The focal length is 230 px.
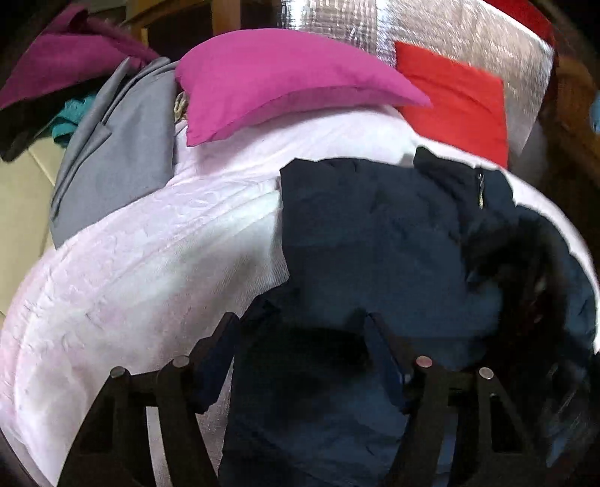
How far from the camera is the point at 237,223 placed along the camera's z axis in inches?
9.14

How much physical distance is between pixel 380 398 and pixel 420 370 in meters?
0.077

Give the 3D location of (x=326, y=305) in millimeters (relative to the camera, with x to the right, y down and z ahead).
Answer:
(17, 30, 141)

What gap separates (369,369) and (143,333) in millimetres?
179

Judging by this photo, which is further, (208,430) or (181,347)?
(181,347)

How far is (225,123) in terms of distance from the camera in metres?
0.225

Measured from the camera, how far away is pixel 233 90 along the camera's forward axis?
0.695 feet

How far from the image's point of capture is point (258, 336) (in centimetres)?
14.9

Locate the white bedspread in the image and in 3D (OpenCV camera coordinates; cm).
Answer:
(150,269), at (-14.7, 1.3, 19.5)

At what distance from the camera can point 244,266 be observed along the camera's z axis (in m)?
0.200

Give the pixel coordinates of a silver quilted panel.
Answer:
[431,33]

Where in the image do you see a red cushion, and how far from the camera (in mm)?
(462, 101), 416 mm

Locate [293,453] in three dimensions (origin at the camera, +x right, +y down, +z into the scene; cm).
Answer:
(-0.3, 11.6, 10.0)

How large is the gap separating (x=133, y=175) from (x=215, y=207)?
0.592 feet

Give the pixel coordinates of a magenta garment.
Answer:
(64, 59)

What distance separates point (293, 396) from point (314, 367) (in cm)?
2.3

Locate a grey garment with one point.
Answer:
(113, 157)

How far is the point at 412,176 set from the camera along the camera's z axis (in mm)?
268

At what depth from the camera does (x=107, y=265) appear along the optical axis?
204 mm

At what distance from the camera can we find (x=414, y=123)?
1.491 feet

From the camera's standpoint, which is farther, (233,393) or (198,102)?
(198,102)

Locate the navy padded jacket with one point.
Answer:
(378, 240)
